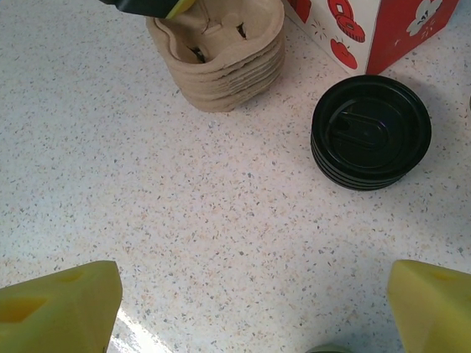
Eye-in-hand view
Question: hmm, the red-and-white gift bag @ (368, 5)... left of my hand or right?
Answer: Right.

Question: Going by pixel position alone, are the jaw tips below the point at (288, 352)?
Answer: No.

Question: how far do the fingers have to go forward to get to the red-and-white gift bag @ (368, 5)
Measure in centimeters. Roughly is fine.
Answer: 20 cm.

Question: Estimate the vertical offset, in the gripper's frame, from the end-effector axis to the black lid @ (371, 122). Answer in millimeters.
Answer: Down 25 mm.

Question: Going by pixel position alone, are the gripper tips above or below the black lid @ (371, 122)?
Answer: Below.

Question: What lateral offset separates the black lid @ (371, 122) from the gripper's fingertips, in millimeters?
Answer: Right 100 mm.

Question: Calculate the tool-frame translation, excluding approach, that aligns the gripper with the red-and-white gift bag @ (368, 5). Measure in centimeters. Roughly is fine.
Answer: Right 9 cm, up 6 cm.

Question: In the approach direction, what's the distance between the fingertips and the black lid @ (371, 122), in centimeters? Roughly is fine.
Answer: 19 cm.

